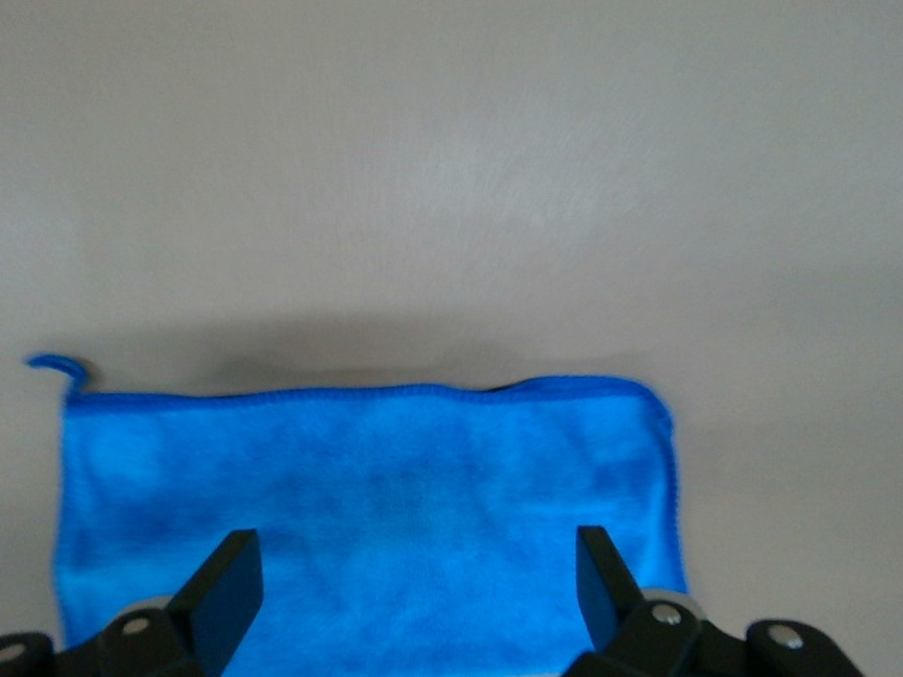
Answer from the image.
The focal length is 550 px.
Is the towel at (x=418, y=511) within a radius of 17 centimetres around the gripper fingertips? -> Yes
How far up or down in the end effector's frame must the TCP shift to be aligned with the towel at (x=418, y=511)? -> Down 2.8 centimetres
